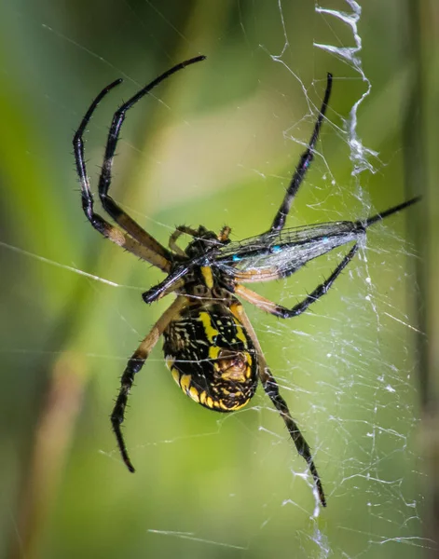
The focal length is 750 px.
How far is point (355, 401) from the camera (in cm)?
11.1
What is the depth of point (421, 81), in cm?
11.7
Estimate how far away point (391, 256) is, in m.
0.108
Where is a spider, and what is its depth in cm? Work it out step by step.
Position in the image: (215, 283)
Opposite edges: (159, 78), (323, 503)
Span in the image = sqrt((323 - 159)^2 + (503 - 78)^2) = 456 px
Physical span ≈ 5.9 cm
Distance from the camera = focal length * physical span / span in the image = 750 * 5.9 / 456 = 9.7 cm
